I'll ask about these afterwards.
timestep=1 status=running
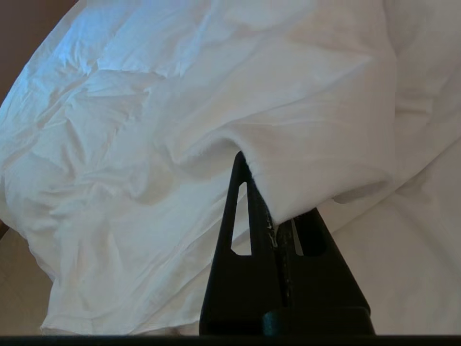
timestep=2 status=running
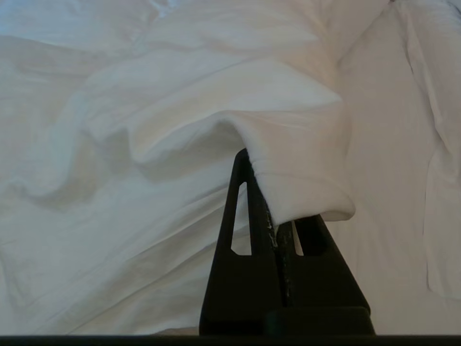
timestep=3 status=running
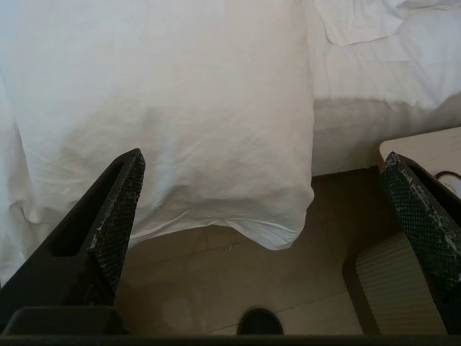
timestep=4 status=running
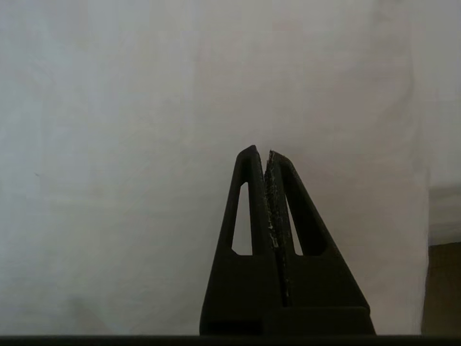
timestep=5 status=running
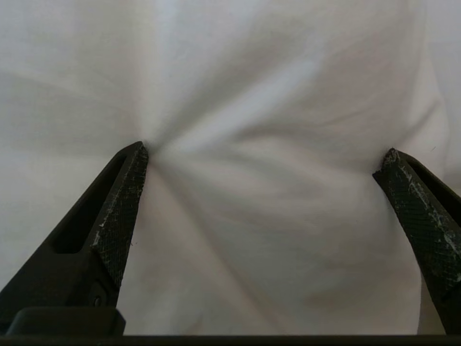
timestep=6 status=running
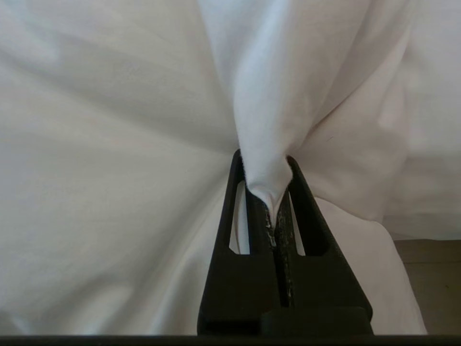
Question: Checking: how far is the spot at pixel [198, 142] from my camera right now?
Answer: 15.1 cm

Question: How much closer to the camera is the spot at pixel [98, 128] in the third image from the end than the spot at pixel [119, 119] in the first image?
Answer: 46.5 cm

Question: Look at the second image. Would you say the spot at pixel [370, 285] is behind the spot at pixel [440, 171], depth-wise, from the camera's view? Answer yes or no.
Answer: No

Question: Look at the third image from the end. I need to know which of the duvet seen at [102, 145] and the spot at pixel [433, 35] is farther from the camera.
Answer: The spot at pixel [433, 35]

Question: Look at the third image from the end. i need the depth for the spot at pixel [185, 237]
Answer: 16.1 cm

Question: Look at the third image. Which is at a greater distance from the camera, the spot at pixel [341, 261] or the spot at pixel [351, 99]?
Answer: The spot at pixel [341, 261]

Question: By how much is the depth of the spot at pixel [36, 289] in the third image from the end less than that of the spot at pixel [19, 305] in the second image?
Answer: 17.6 cm

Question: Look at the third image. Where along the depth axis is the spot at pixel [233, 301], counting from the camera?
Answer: 78.2 cm

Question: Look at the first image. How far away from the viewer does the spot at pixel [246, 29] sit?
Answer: 56.8 cm

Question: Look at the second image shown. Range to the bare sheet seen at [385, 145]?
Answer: 54.2 cm

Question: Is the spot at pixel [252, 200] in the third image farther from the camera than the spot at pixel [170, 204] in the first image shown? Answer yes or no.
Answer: No

